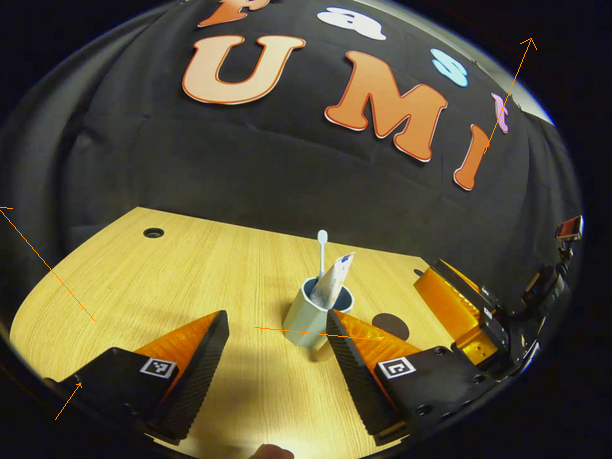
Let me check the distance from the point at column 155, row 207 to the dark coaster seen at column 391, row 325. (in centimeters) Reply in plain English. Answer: Measured in 3D, the distance from the point at column 155, row 207 to the dark coaster seen at column 391, row 325 is 76.6 cm.
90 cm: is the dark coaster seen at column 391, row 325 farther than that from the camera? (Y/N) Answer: N.
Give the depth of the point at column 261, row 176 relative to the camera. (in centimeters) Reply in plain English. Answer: The camera sees the point at column 261, row 176 at a depth of 54.4 cm.
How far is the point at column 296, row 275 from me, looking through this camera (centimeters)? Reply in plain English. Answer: The estimated depth of the point at column 296, row 275 from the camera is 47.4 cm.
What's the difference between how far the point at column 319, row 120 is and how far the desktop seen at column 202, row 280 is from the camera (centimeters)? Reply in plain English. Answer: In this image, the point at column 319, row 120 is behind the desktop seen at column 202, row 280 by roughly 12.7 cm.
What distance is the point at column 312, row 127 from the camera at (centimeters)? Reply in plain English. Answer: In camera coordinates, the point at column 312, row 127 has a depth of 49.1 cm.
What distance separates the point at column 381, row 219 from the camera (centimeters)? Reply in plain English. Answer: The distance between the camera and the point at column 381, row 219 comes out to 67.8 cm.
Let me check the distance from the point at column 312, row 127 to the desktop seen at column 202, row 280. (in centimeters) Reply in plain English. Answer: distance from the point at column 312, row 127 to the desktop seen at column 202, row 280 is roughly 50.6 cm
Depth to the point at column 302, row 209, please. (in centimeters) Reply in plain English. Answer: The scene depth at the point at column 302, row 209 is 61.7 cm.
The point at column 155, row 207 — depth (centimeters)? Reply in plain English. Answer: The depth of the point at column 155, row 207 is 52.6 cm.
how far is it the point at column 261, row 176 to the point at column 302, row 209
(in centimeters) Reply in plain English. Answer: The distance from the point at column 261, row 176 to the point at column 302, row 209 is 16.5 cm.
